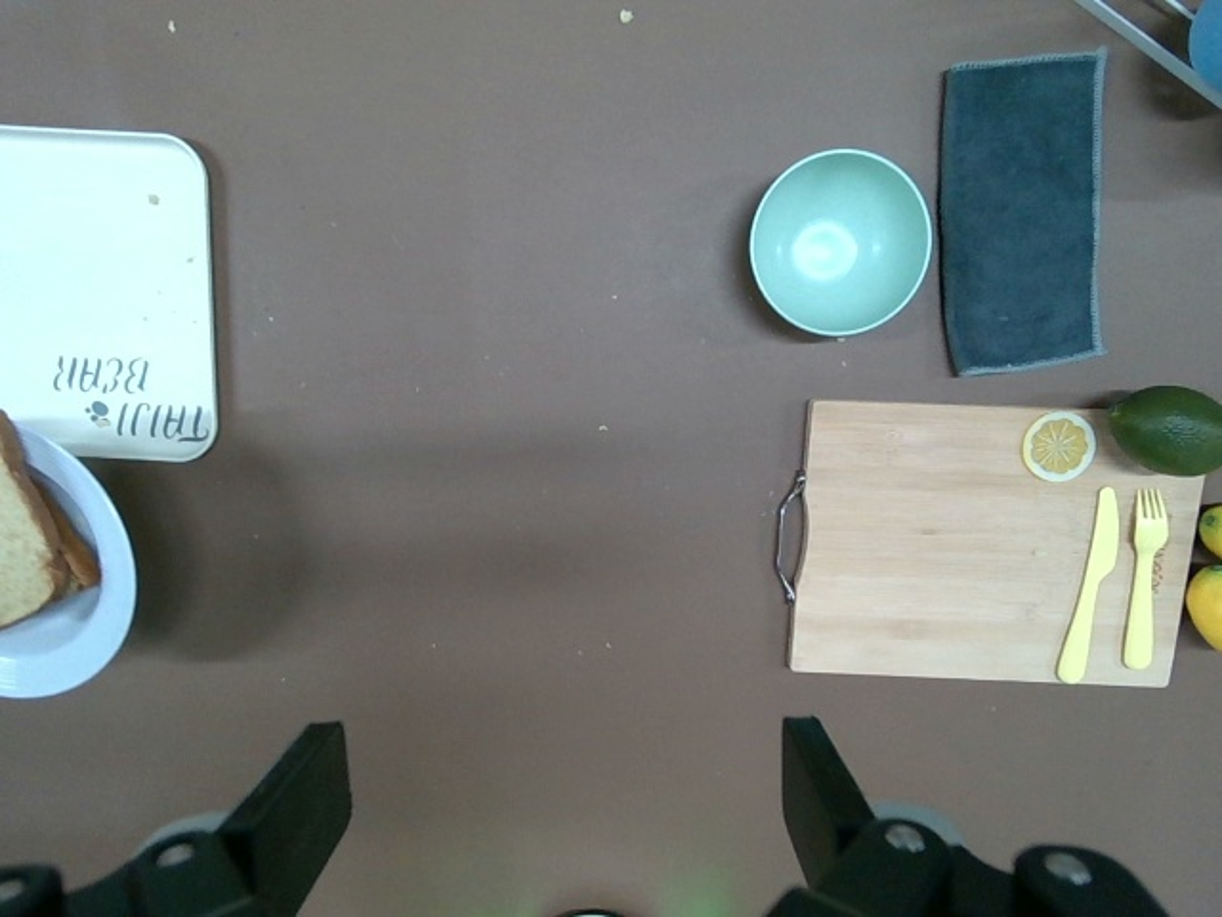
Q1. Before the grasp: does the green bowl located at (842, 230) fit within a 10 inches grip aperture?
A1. yes

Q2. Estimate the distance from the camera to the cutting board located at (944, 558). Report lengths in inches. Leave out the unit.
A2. 24.6

